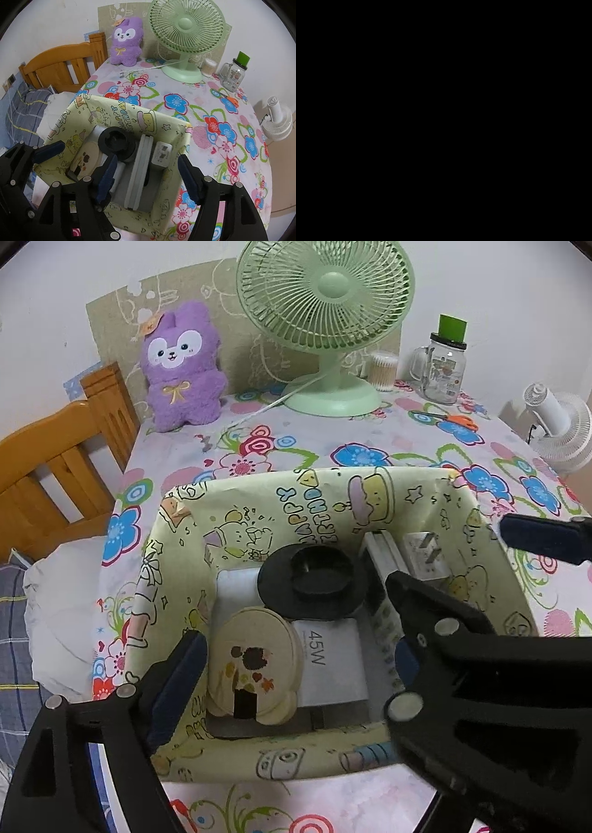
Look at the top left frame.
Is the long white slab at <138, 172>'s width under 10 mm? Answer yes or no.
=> no
